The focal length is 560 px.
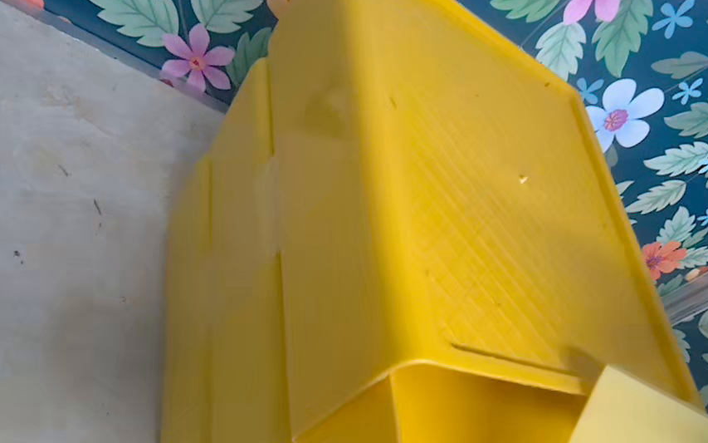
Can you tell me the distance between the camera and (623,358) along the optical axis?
0.694ft

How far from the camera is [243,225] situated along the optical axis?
0.27m

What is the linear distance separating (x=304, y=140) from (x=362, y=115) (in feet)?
0.14

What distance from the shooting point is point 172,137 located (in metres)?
0.46

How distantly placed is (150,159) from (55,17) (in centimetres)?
13.1

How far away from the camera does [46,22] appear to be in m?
0.45

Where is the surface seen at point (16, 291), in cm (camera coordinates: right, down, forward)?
(-19.1, 3.9, 32.5)

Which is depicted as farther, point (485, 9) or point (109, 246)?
point (485, 9)

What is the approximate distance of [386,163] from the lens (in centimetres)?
18.9

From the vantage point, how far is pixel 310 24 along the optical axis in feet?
0.85

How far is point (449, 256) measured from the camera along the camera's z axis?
18.2 centimetres

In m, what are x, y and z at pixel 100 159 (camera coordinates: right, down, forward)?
(-0.175, -0.036, 0.409)

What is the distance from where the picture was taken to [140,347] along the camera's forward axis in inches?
13.62

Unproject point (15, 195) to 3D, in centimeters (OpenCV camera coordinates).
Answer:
(-20.5, -1.2, 35.8)

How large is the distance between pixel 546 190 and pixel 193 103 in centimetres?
33.5

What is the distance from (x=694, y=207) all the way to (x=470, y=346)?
2.108 feet

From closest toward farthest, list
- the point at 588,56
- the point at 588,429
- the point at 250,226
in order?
the point at 588,429
the point at 250,226
the point at 588,56

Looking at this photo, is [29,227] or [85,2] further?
[85,2]

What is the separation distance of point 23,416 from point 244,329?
0.14 meters

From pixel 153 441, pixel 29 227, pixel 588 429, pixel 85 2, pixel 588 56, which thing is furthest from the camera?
pixel 588 56

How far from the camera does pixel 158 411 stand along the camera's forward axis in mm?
329

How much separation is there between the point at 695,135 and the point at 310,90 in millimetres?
520

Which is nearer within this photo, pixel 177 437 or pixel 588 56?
pixel 177 437
